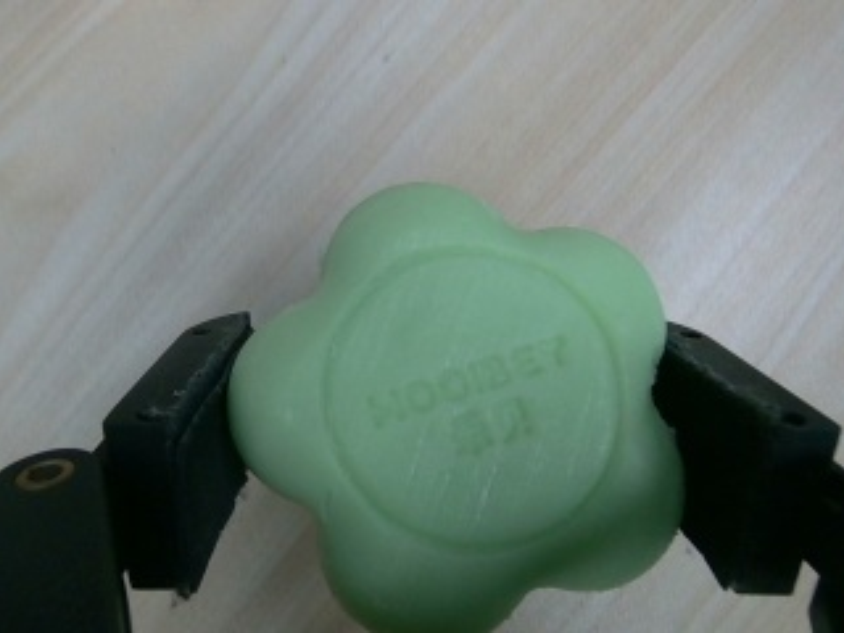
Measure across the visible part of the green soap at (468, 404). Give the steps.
Real size ≈ 5.6 cm
Edge pixels: (233, 432), (649, 383)
Apparent size = √((649 - 233)² + (432 - 383)²) = 419 px
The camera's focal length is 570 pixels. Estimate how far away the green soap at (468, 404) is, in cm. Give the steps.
Depth = focal length · real size / apparent size = 570 · 5.6 / 419 = 7.6 cm
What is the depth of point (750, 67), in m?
0.143
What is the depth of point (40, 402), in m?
0.133
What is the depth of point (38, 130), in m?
0.138
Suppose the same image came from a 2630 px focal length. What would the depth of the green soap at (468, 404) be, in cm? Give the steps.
Depth = focal length · real size / apparent size = 2630 · 5.6 / 419 = 35.2 cm
